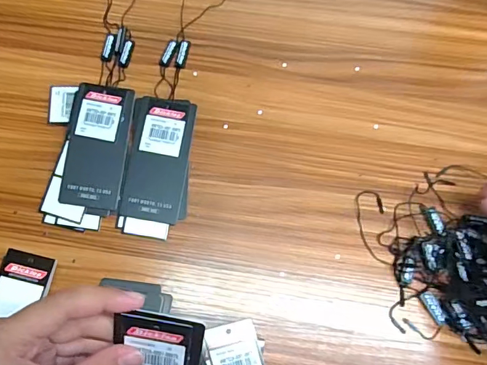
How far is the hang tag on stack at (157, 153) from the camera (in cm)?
38.4
